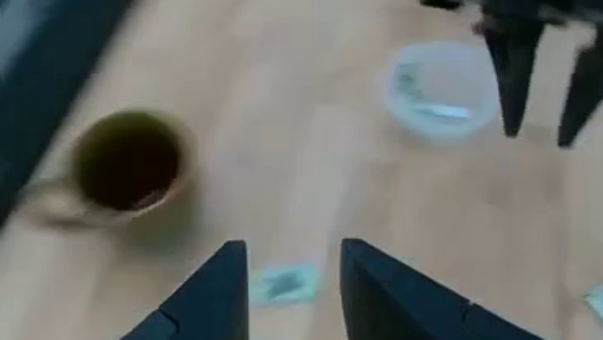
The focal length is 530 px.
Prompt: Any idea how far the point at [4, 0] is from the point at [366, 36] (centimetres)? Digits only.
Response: 188.5

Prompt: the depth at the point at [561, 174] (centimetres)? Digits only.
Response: 51.8

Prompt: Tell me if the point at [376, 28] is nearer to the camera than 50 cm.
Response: No.

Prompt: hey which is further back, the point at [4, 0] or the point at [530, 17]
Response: point at [4, 0]

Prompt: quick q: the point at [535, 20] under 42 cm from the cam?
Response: Yes.

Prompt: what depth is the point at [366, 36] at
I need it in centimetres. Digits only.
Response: 61.1

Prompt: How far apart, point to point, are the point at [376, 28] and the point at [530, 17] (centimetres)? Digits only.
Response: 29.6

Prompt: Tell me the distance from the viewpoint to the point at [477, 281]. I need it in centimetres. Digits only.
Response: 46.3

